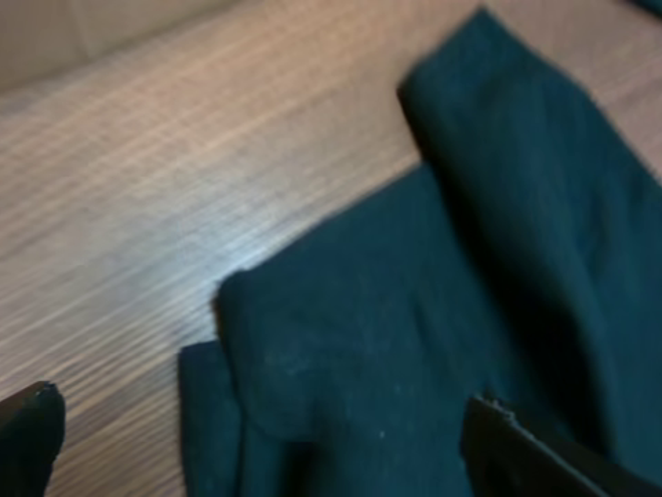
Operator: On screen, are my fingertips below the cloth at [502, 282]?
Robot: yes
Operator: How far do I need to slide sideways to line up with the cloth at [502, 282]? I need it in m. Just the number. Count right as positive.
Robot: +0.125
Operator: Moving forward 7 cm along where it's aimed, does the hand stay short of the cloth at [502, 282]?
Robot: yes
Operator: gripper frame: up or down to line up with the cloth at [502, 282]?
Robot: down
